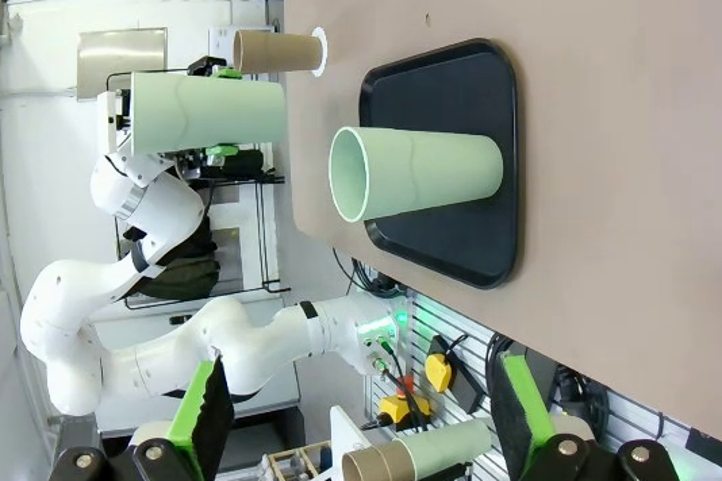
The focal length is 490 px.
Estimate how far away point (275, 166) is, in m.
4.082
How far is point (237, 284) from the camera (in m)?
4.119
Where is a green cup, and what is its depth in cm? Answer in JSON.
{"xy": [387, 170], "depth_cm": 41.0}
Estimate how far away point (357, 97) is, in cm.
76.6
